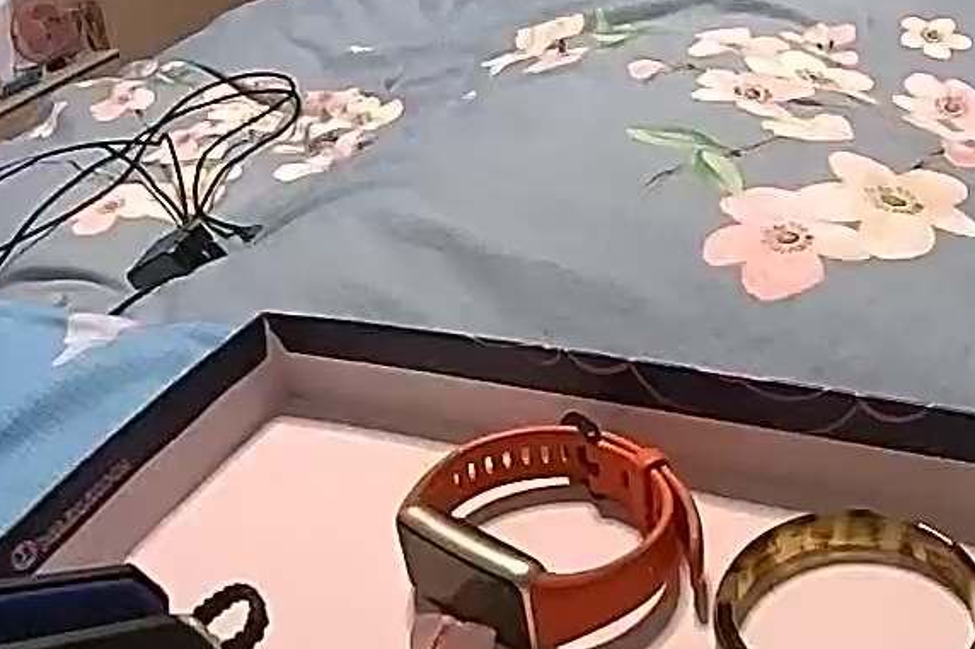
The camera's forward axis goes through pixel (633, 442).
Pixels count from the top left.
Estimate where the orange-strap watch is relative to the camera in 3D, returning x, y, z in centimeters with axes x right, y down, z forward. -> (-2.3, 2.8, 22.1)
